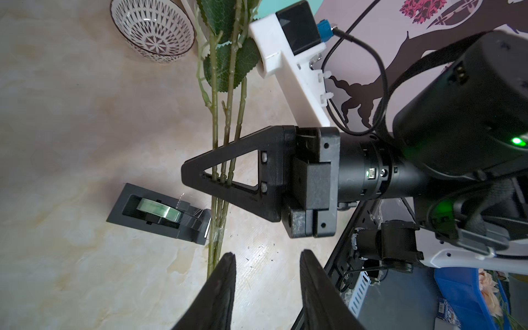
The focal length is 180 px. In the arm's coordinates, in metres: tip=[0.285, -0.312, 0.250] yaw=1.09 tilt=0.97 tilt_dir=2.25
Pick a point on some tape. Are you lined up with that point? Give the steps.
Tape: at (160, 212)
Where the gripper would land if lowered straight down: (188, 247)
Error right in the picture ~ -0.049 m
Error up in the picture ~ 0.039 m
Picture right, in the arm's axes = (cos(yaw), sin(yaw)) = (cos(1.09), sin(1.09)) = (0.462, 0.887)
Picture up, in the arm's axes = (-sin(yaw), cos(yaw)) = (-0.887, 0.462)
Move = error right * picture right + error up * picture up = -0.049 * (0.462, 0.887) + 0.039 * (-0.887, 0.462) = (-0.057, -0.025) m
Target = tip + move = (0.285, -0.312) + (-0.057, -0.025) = (0.228, -0.337) m
Distance to move = sqrt((-0.057)**2 + (-0.025)**2) = 0.062 m
Lined up (within 0.02 m)? 0.062 >= 0.02, so no
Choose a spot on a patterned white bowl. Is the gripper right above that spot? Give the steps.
Patterned white bowl: at (153, 28)
Where the gripper would land if lowered straight down: (188, 247)
Error right in the picture ~ -0.113 m
Error up in the picture ~ 0.334 m
Picture right, in the arm's axes = (cos(yaw), sin(yaw)) = (cos(1.09), sin(1.09)) = (0.462, 0.887)
Picture up, in the arm's axes = (-sin(yaw), cos(yaw)) = (-0.887, 0.462)
Move = error right * picture right + error up * picture up = -0.113 * (0.462, 0.887) + 0.334 * (-0.887, 0.462) = (-0.348, 0.054) m
Target = tip + move = (0.285, -0.312) + (-0.348, 0.054) = (-0.063, -0.258) m
Distance to move = sqrt((-0.348)**2 + 0.054**2) = 0.352 m
Lined up (within 0.02 m)? 0.352 >= 0.02, so no
